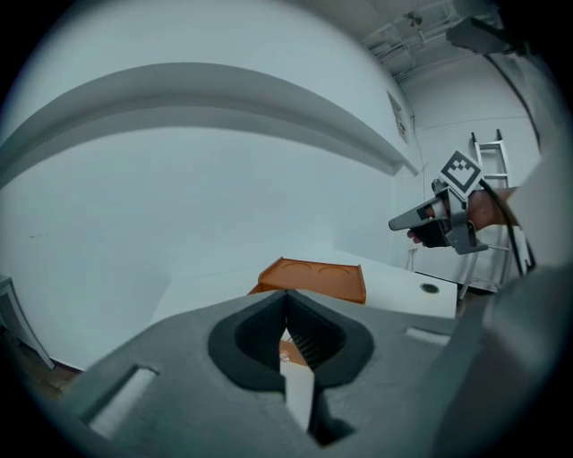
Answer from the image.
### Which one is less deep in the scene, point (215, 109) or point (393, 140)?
Out of point (215, 109) and point (393, 140), closest to the camera is point (215, 109).

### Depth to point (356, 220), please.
From the viewpoint of this photo, point (356, 220) is 84.9 cm away.

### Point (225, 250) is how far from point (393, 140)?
Point (225, 250) lies at a distance from point (393, 140) of about 132.8 cm.

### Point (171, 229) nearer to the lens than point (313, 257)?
yep

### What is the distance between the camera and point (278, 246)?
Point (278, 246) appears at a camera distance of 59.1 cm.

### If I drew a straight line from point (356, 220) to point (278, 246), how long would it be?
Straight-line distance, point (356, 220) to point (278, 246): 58.1 cm.

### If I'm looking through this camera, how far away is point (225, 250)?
From the lens, point (225, 250) is about 48.2 cm away.

